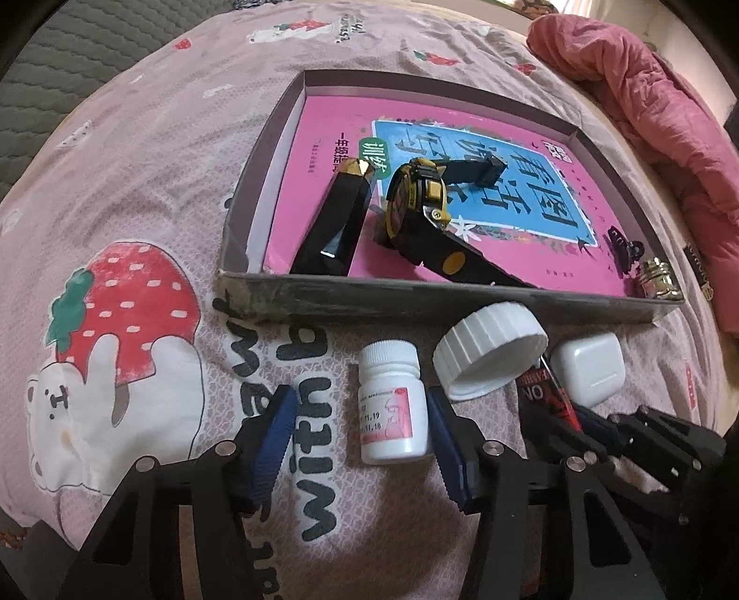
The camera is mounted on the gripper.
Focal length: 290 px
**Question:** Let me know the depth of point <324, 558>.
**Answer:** 82 mm

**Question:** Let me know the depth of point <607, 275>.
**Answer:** 156 mm

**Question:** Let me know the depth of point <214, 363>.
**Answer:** 111 mm

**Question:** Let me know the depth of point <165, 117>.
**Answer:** 186 mm

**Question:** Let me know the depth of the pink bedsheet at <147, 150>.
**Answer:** 162 mm

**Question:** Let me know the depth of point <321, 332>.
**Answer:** 126 mm

